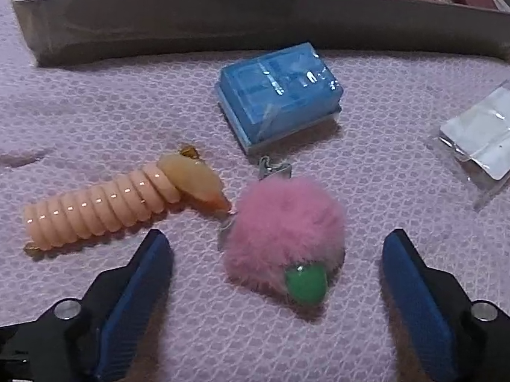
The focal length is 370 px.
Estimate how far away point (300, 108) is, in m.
0.14
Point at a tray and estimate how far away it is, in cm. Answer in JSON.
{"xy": [71, 15], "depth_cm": 13.6}
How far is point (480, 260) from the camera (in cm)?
13.2
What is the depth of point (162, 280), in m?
0.10
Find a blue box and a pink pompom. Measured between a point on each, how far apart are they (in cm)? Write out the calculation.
Blue box: pixel (276, 94), depth ≈ 13.8 cm
Pink pompom: pixel (289, 222), depth ≈ 10.0 cm
Difference across the image ≈ 4.0 cm
Depth difference = 13.8 − 10.0 = 3.8 cm
Total distance = √(difference across the image² + depth difference²) = √(4.0² + 3.8²) = 5.5 cm
